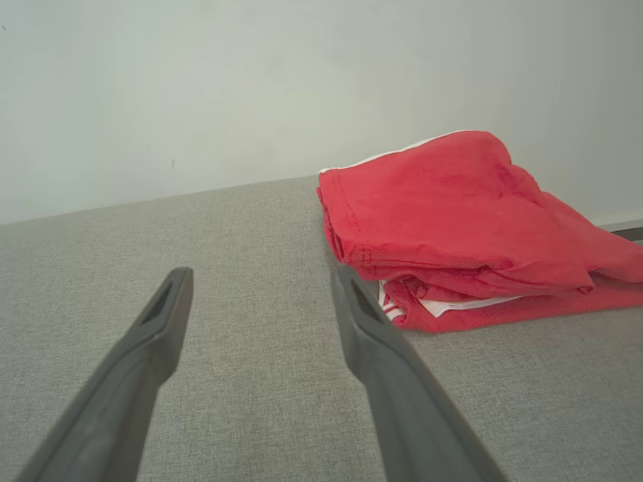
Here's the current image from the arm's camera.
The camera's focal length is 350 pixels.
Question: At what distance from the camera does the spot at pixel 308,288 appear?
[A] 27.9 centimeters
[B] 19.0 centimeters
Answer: [A]

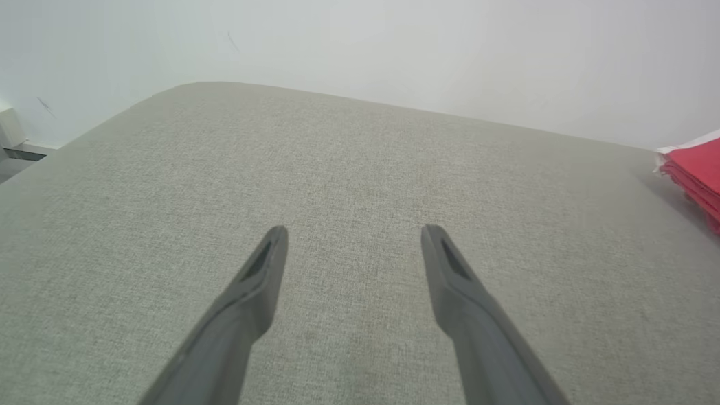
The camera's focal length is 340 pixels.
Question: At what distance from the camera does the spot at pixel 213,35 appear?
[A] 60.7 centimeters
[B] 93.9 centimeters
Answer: [A]

